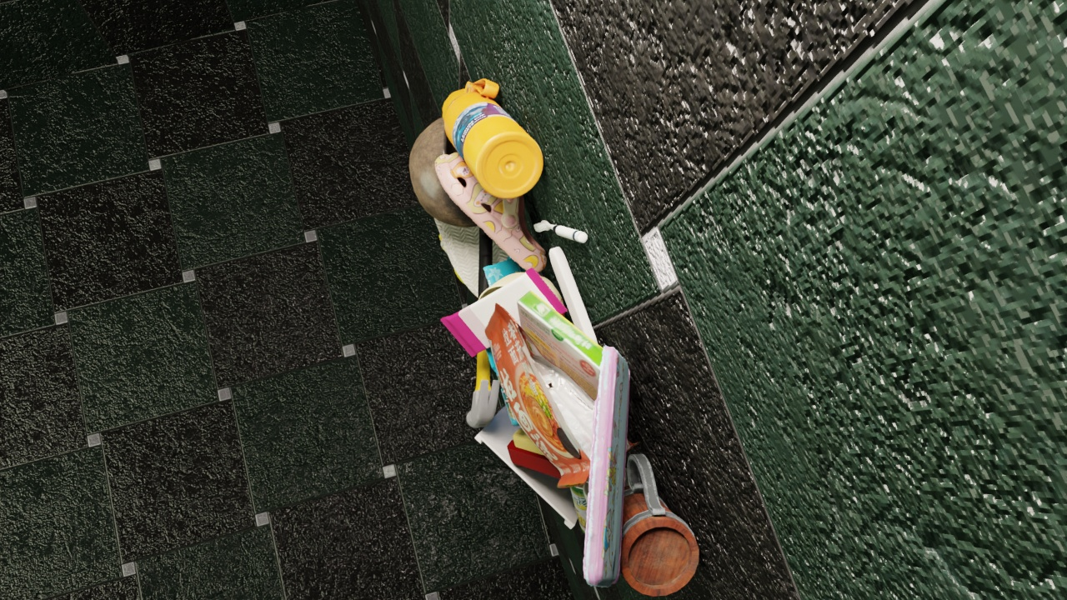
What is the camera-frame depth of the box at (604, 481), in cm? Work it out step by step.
Edge pixels: (615, 347), (599, 587)
True size parallel to the image plane ≈ 23.1 cm
Size in pixels = √((615 − 599)² + (587 − 347)²) = 241 px
Focal length ≈ 760 px
Depth = focal length × true size ÷ size in pixels = 760 × 23.1 ÷ 241 = 72.8 cm
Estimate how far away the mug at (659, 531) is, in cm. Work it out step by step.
Edge pixels: (648, 458), (640, 593)
True size parallel to the image plane ≈ 14.1 cm
Size in pixels = √((648 − 640)² + (593 − 458)²) = 135 px
Depth = focal length × true size ÷ size in pixels = 760 × 14.1 ÷ 135 = 79.4 cm
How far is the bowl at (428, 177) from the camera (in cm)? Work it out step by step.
Edge pixels: (434, 120), (468, 227)
True size parallel to the image plane ≈ 16.3 cm
Size in pixels = √((468 − 434)² + (227 − 120)²) = 112 px
Depth = focal length × true size ÷ size in pixels = 760 × 16.3 ÷ 112 = 110.6 cm
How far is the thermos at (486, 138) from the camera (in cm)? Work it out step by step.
Edge pixels: (458, 89), (526, 192)
True size parallel to the image plane ≈ 14.9 cm
Size in pixels = √((526 − 458)² + (192 − 89)²) = 123 px
Depth = focal length × true size ÷ size in pixels = 760 × 14.9 ÷ 123 = 92.1 cm
